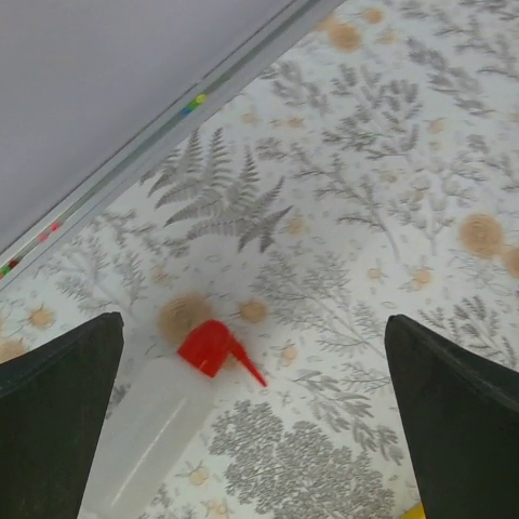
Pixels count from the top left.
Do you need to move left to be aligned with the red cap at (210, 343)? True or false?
true
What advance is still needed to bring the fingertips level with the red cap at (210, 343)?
9.2 cm forward.
